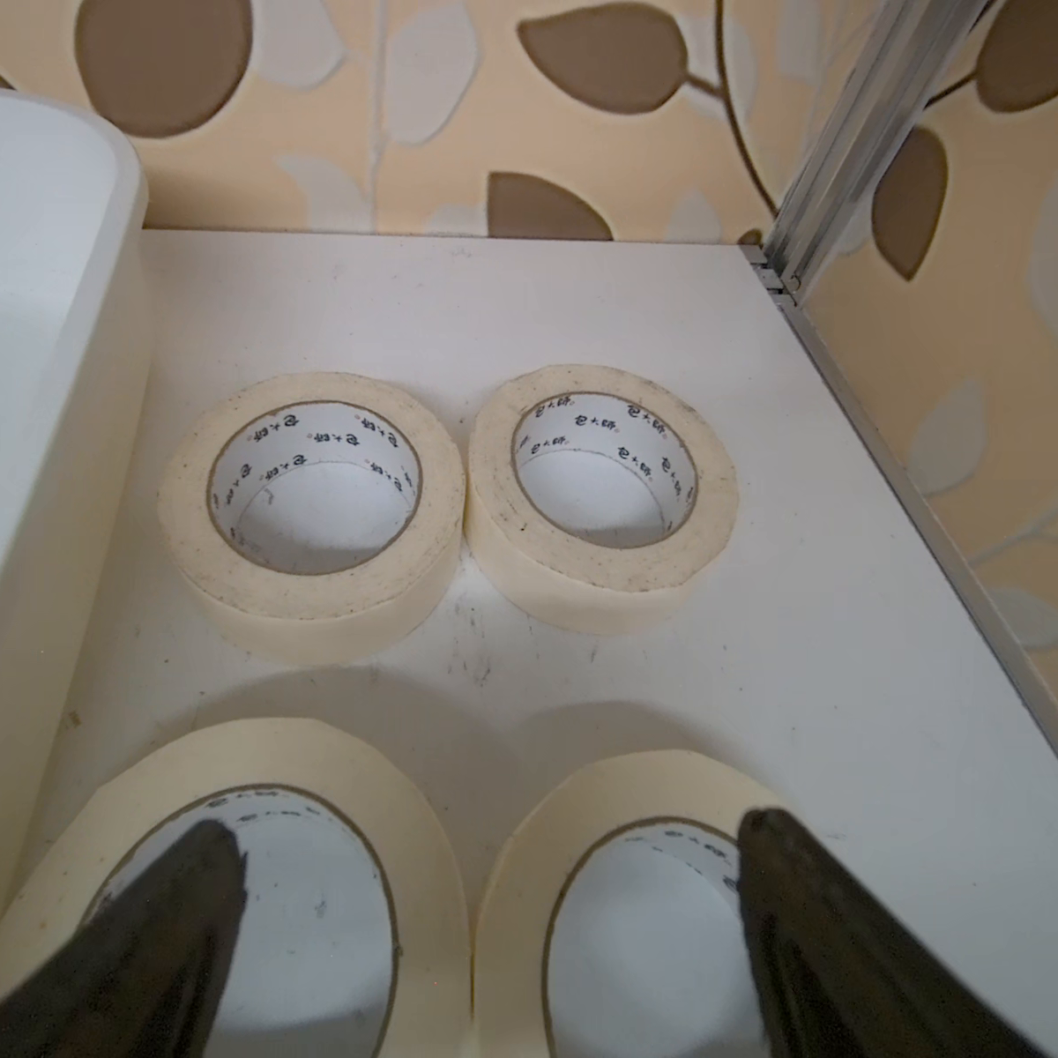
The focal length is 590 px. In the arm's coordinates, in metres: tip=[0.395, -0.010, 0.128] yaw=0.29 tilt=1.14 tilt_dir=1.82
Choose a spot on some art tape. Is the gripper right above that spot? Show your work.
Art tape: pixel (316, 437)
Going straight down, the gripper lands at: (444, 926)
Gap right in the picture ~ -0.066 m
Gap up in the picture ~ 0.175 m
Picture right, in the arm's axes = (cos(yaw), sin(yaw)) = (cos(0.29), sin(0.29)) = (0.958, 0.286)
Picture up, in the arm's axes = (-sin(yaw), cos(yaw)) = (-0.286, 0.958)
Move = gap right * picture right + gap up * picture up = -0.066 * (0.958, 0.286) + 0.175 * (-0.286, 0.958) = (-0.113, 0.149) m
Goal = tip + move = (0.395, -0.010) + (-0.113, 0.149) = (0.282, 0.139) m
Distance to move = sqrt((-0.113)**2 + 0.149**2) = 0.187 m
Lined up (within 0.02 m)? 0.187 >= 0.02, so no
